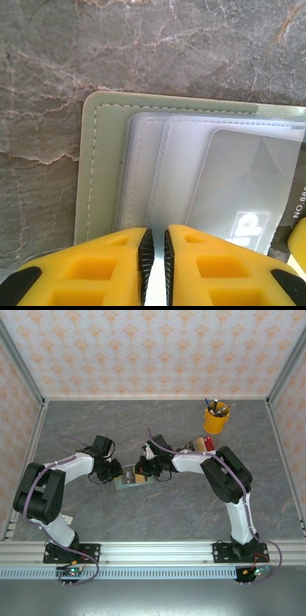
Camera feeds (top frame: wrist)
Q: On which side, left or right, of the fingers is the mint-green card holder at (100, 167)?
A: Left
